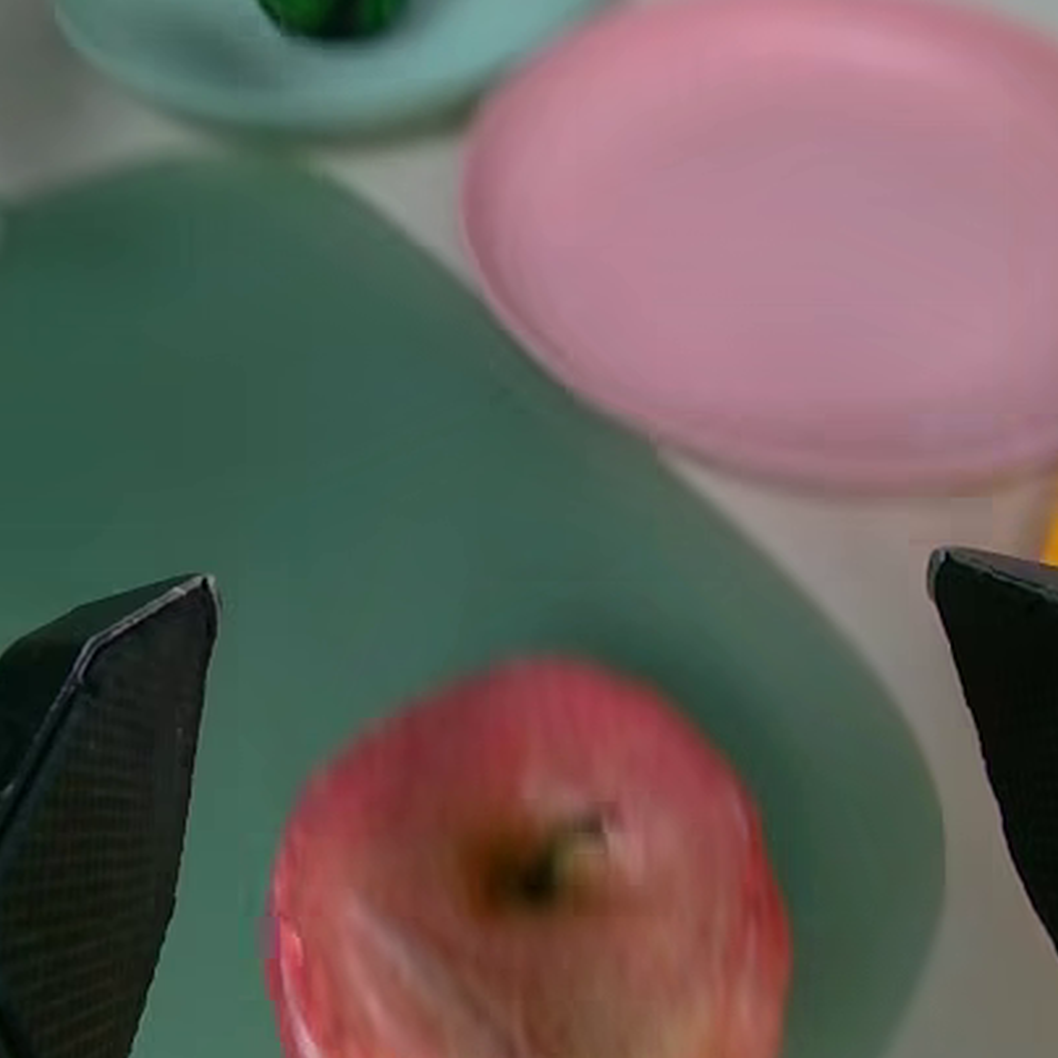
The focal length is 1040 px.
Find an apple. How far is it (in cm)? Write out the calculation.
Location: (532, 938)
Edges: (271, 912), (784, 912)
Span in pixels = 784 − 271 = 513 px
True span ≈ 7.3 cm
Depth = focal length × true span ÷ span in pixels = 1040 × 7.3 ÷ 513 = 14.8 cm
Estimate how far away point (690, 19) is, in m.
0.331
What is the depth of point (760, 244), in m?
0.293
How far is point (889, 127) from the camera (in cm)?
31.5
